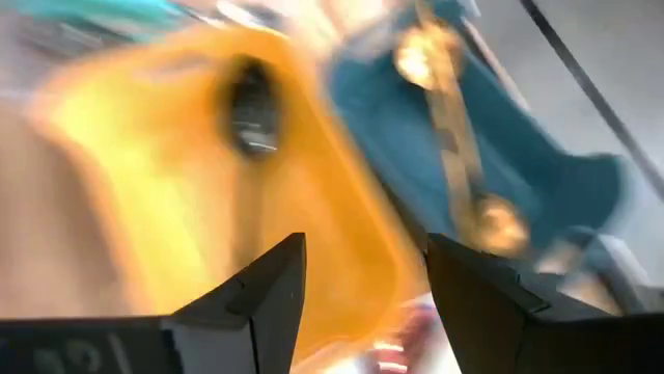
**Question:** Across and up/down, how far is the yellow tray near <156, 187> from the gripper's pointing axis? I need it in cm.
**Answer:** To line the gripper up with the yellow tray near <156, 187> in its own frame, it should move 14.7 centimeters to the left and 3.3 centimeters down.

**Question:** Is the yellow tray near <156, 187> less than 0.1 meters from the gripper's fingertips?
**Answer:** no

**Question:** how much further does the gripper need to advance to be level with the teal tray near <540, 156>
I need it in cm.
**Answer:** 16.6 centimeters more.

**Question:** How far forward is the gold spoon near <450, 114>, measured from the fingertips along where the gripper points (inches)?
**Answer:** Approx. 8.0 inches.

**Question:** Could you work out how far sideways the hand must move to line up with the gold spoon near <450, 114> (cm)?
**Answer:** For the gold spoon near <450, 114>: 8.7 centimeters to the right.

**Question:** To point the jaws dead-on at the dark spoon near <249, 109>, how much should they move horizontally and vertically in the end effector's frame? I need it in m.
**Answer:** To center the dark spoon near <249, 109> on the tool axis, the gripper moves 0.072 meters to the left and 0.024 meters up.

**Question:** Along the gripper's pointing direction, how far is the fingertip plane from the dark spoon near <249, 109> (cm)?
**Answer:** 14.0 centimeters in the pointing direction.

